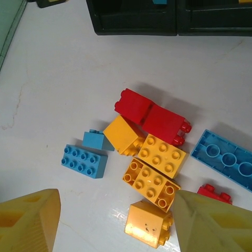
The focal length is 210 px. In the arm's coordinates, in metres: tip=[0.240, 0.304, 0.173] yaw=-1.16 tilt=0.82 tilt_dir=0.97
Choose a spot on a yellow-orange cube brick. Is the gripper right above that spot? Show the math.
Yellow-orange cube brick: at (148, 223)
Spot straight below the gripper: (186, 181)
Offset right in the picture ≈ -0.035 m
Offset up in the picture ≈ -0.042 m
Picture right, in the arm's axes = (cos(yaw), sin(yaw)) = (cos(-1.16), sin(-1.16)) = (0.399, -0.917)
Picture up, in the arm's axes = (-sin(yaw), cos(yaw)) = (0.917, 0.399)
Move = offset right × picture right + offset up × picture up = -0.035 × (0.399, -0.917) + (-0.042) × (0.917, 0.399) = (-0.052, 0.015) m
New position = tip + move = (0.240, 0.304) + (-0.052, 0.015) = (0.188, 0.319) m
Distance to move = √((-0.052)² + 0.015²) = 0.054 m
Lined up (within 0.02 m)? 0.054 ≥ 0.02, so no
